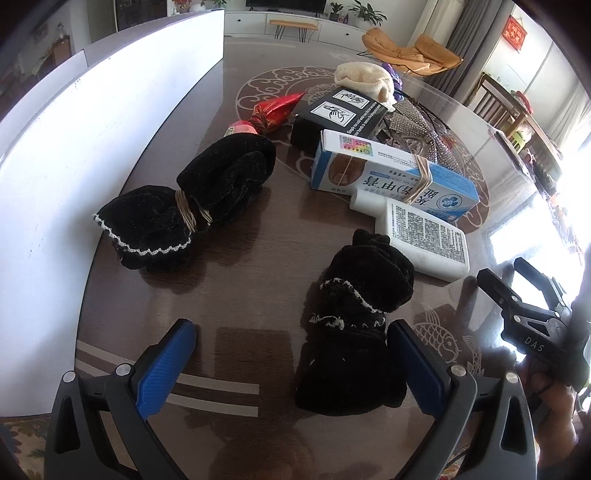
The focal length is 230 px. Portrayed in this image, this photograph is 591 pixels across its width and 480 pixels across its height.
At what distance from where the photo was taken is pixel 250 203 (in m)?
0.15

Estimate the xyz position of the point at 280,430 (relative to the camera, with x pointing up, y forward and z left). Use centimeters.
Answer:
(-9.5, 9.7, 0.6)

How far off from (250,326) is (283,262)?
0.142ft

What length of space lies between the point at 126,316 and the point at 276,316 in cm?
9.1

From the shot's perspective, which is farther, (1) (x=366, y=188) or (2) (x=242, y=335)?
(1) (x=366, y=188)

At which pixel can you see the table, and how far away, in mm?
(240,295), 127 mm

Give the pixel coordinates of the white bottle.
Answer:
(421, 236)

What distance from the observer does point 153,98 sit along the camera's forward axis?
143 mm

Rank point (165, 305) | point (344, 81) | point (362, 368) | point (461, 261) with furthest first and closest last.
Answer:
point (344, 81) → point (461, 261) → point (165, 305) → point (362, 368)

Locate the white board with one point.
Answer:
[92,147]

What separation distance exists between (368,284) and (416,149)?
12.4 cm

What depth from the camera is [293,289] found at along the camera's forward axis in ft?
0.44

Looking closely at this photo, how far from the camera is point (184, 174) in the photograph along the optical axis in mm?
93

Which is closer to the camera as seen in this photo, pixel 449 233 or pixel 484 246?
pixel 449 233

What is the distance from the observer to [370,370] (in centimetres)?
8.8

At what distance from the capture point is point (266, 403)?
10.2cm

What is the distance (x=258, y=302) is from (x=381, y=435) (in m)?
0.12

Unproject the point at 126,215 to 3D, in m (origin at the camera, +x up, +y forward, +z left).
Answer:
(0.017, 0.079, 0.070)

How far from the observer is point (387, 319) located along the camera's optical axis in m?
0.13

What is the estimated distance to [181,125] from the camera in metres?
0.18
